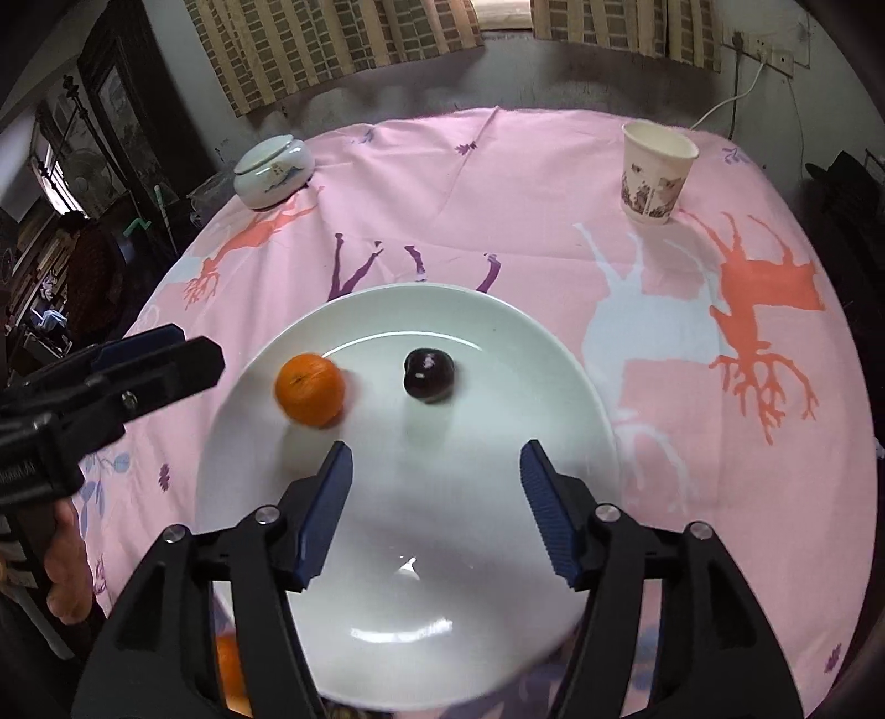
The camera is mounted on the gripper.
How far should the jaws open to grab the dark plum? Tell me briefly.
=> About 2.8 cm across.
The paper cup or the white oval plate, farther from camera? Tell me briefly.
=> The paper cup, by depth.
